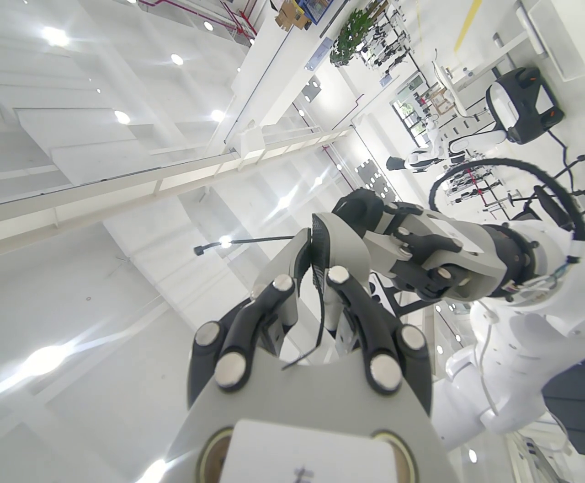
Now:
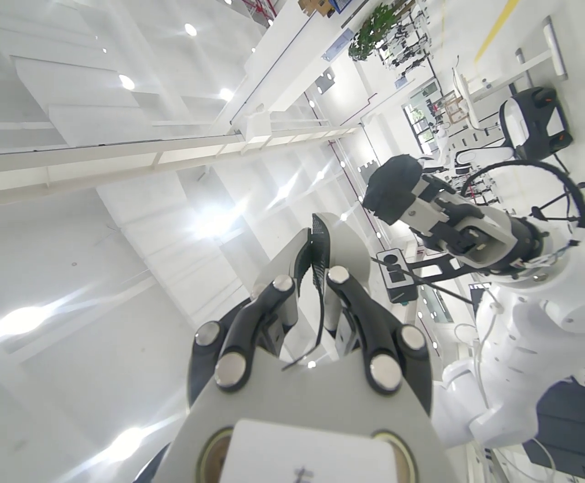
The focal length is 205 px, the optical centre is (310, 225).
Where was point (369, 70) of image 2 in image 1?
[353, 73]
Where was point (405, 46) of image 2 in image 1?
[385, 46]
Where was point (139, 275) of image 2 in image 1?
[152, 302]
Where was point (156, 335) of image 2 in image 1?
[175, 360]
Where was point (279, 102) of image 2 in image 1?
[269, 116]
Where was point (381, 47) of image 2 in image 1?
[362, 50]
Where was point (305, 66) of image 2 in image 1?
[290, 78]
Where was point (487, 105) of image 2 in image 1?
[473, 92]
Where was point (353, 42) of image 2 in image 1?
[333, 49]
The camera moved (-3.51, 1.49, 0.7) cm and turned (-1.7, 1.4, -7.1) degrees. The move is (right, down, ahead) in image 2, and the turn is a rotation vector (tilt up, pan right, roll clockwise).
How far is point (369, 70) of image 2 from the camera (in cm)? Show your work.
Match in image 1: (353, 73)
Lens distortion: small
With the camera's turn undone = (353, 73) rotated by (1.7, -1.4, 7.1) degrees = (368, 71)
Parallax in x = 368 - 369 = -1 px, too small to triangulate
Depth by eye ~ 703.5 cm
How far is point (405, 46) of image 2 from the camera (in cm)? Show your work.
Match in image 1: (385, 46)
Lens distortion: small
With the camera's turn undone = (385, 46) rotated by (1.7, -1.4, 7.1) degrees = (403, 48)
Parallax in x = 403 - 405 = -2 px, too small to triangulate
Depth by eye ~ 610.5 cm
